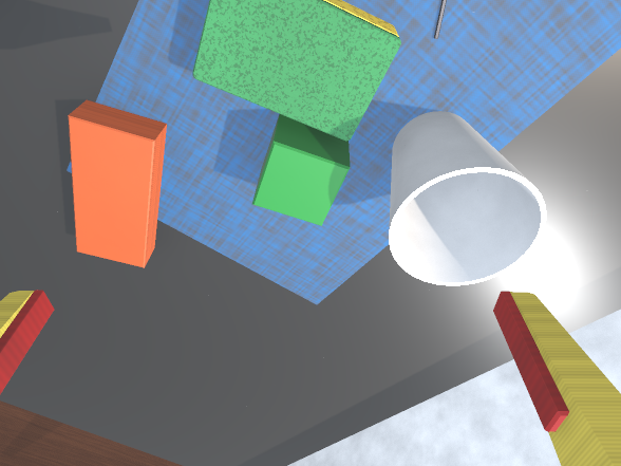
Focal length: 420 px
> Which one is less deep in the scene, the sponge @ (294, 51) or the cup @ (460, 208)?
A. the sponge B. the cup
A.
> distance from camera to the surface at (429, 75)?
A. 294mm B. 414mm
A.
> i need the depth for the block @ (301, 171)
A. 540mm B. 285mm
B.
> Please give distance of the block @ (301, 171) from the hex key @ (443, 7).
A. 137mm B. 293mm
A.
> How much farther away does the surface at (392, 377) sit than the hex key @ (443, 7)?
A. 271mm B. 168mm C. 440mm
A.
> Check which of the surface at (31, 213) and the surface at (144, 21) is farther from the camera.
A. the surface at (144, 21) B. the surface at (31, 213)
B.
